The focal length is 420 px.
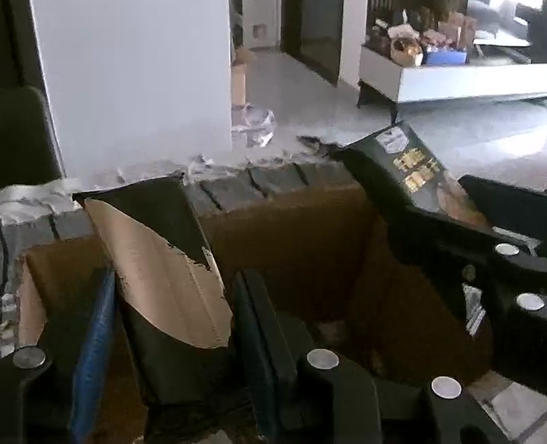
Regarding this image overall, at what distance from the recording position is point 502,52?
2.482 metres

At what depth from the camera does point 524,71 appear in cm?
244.0

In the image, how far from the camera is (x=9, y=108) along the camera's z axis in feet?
1.563

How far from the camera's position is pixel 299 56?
3198mm

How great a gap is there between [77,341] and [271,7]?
3.520m

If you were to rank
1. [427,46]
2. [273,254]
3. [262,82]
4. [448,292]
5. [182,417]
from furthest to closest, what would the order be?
1. [262,82]
2. [427,46]
3. [273,254]
4. [448,292]
5. [182,417]

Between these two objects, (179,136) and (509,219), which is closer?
(509,219)

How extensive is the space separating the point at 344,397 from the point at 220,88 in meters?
1.347

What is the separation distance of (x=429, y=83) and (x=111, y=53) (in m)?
1.708

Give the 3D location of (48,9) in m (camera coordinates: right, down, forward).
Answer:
(-0.601, -0.590, 0.931)

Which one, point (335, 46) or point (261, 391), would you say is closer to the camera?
point (261, 391)

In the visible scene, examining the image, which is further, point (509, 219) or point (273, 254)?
point (273, 254)

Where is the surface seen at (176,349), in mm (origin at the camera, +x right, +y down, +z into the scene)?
(-23, 33, 101)

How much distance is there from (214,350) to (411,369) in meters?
0.221

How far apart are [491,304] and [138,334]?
0.309 ft

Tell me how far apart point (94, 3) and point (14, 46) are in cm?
30.3

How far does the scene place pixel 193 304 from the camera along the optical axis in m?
0.110

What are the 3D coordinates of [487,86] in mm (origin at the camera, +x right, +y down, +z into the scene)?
(1412, -792, 2348)

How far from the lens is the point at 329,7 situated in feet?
8.748

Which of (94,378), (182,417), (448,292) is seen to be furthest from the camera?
(448,292)

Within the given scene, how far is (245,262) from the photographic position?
0.253 m

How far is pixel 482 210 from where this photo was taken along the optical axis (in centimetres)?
16.3

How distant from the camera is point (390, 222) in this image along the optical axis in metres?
0.145
